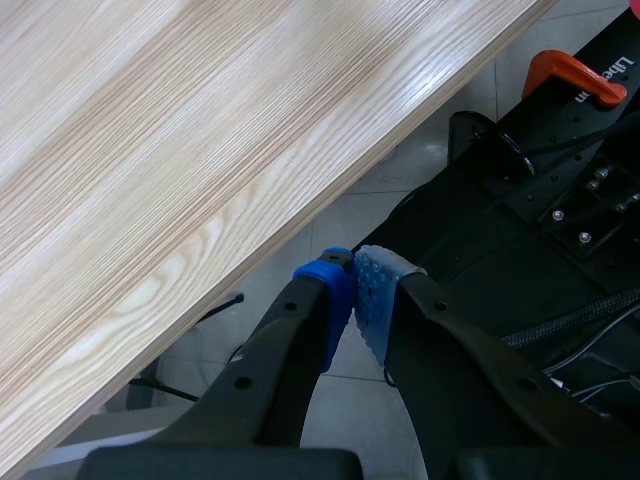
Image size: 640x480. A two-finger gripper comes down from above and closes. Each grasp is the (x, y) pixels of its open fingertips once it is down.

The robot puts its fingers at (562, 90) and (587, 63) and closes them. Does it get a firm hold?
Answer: Yes

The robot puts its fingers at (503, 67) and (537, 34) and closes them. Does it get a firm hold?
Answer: No

